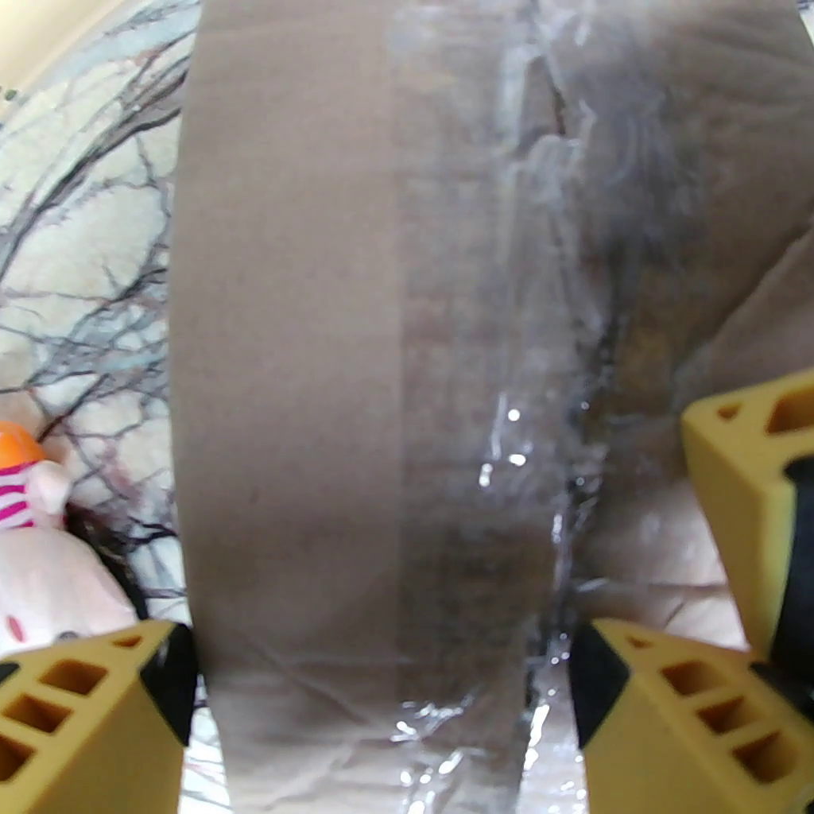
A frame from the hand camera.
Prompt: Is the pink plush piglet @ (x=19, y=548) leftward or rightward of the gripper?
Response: left

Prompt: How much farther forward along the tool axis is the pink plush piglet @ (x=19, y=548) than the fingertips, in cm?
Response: 9.6

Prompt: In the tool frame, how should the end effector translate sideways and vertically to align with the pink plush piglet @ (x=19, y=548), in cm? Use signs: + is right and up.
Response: -17.5, -8.3

